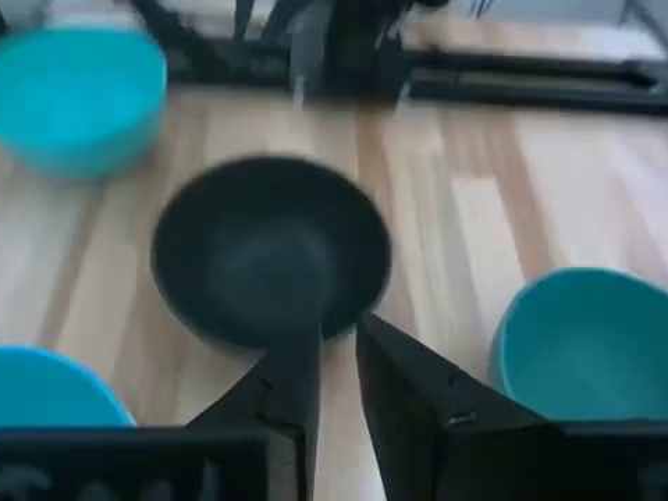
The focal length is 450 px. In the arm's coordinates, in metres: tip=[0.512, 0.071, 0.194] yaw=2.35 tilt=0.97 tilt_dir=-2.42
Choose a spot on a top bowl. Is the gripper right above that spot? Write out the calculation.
Top bowl: at (272, 252)
Spot straight below the gripper: (285, 470)
Offset right in the image ≈ -0.013 m
Offset up in the image ≈ 0.152 m
Image right, in the arm's axes = (cos(yaw), sin(yaw)) = (cos(2.35), sin(2.35)) = (-0.703, 0.711)
Image up, in the arm's axes = (-sin(yaw), cos(yaw)) = (-0.711, -0.703)
Move = offset right × image right + offset up × image up = -0.013 × (-0.703, 0.711) + 0.152 × (-0.711, -0.703) = (-0.099, -0.116) m
Target = tip + move = (0.512, 0.071) + (-0.099, -0.116) = (0.413, -0.045) m
Length of the move = √((-0.099)² + (-0.116)²) = 0.153 m
Lined up (within 0.02 m)? 0.153 ≥ 0.02, so no
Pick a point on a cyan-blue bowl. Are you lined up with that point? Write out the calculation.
Cyan-blue bowl: at (67, 82)
Spot straight below the gripper: (285, 470)
Offset right in the image ≈ -0.203 m
Offset up in the image ≈ 0.309 m
Image right, in the arm's axes = (cos(yaw), sin(yaw)) = (cos(2.35), sin(2.35)) = (-0.703, 0.711)
Image up, in the arm's axes = (-sin(yaw), cos(yaw)) = (-0.711, -0.703)
Move = offset right × image right + offset up × image up = -0.203 × (-0.703, 0.711) + 0.309 × (-0.711, -0.703) = (-0.077, -0.362) m
Target = tip + move = (0.512, 0.071) + (-0.077, -0.362) = (0.435, -0.291) m
Length of the move = √((-0.077)² + (-0.362)²) = 0.370 m
Lined up (within 0.02 m)? 0.370 ≥ 0.02, so no
